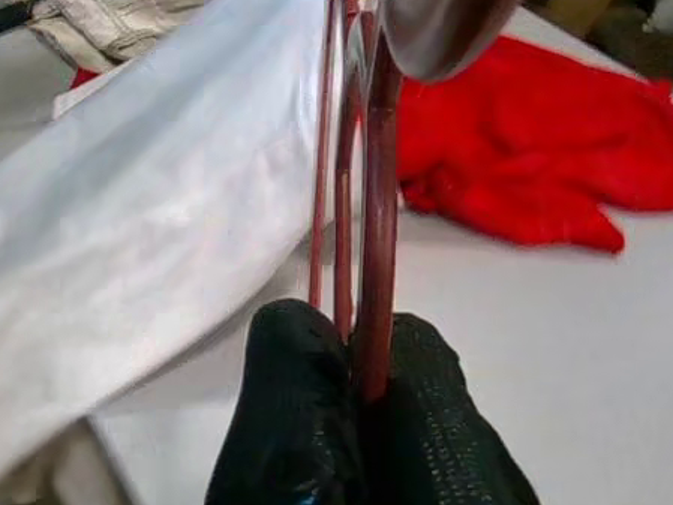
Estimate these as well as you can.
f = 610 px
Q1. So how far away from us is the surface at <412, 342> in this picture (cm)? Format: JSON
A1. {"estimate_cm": 7.8}

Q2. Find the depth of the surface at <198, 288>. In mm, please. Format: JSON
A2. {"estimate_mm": 269}

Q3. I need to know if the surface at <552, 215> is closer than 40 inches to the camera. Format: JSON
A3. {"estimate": true}

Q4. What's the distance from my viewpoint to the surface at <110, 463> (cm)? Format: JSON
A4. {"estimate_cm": 24.7}

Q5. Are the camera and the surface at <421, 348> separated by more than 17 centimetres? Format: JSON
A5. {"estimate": false}

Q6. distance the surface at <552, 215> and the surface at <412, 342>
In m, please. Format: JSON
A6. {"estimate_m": 0.403}

